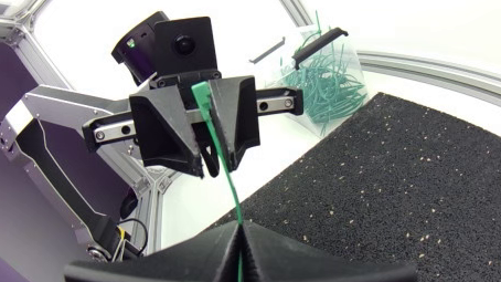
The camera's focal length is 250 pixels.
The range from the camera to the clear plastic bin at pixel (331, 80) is 432 millimetres.
